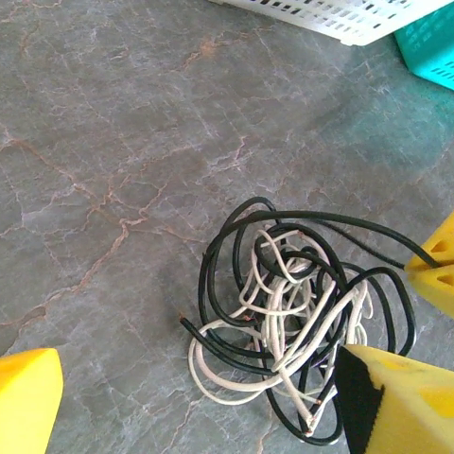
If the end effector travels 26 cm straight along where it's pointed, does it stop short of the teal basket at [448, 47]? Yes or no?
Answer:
yes
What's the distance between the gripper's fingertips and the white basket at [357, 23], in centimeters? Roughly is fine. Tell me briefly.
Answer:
Close to 33 cm.
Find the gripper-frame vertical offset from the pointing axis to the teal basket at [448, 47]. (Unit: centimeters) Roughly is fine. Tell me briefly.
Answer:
7 cm up in the wrist view.
